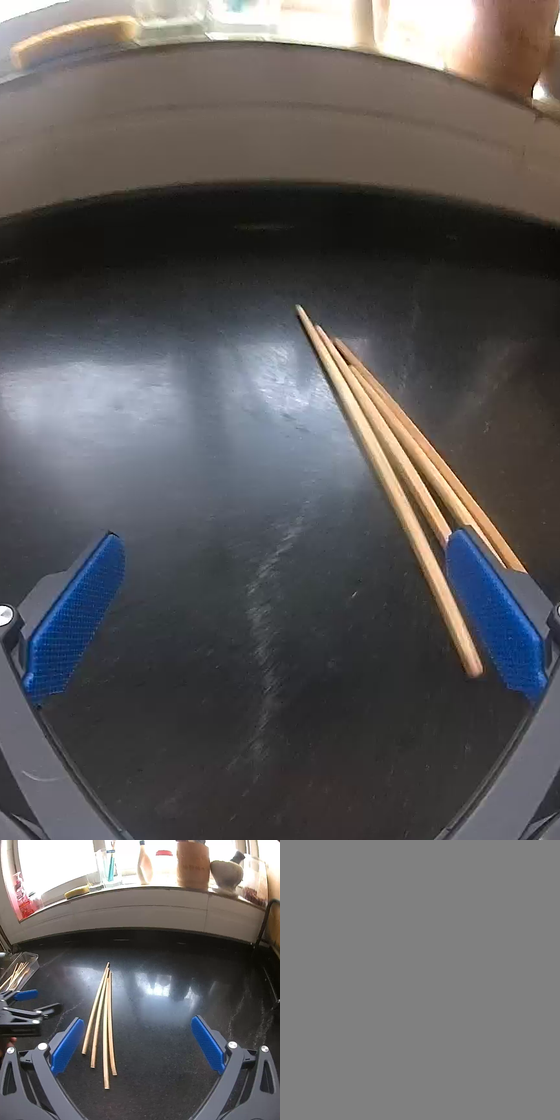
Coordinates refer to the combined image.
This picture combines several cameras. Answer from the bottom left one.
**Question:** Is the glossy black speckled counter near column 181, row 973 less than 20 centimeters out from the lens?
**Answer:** no

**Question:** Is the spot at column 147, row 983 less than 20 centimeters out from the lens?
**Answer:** no

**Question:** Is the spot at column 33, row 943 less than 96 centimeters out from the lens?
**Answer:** yes

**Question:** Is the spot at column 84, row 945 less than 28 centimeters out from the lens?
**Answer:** no

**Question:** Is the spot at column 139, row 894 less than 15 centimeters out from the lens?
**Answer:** no

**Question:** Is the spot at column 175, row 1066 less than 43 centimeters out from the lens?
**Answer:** yes

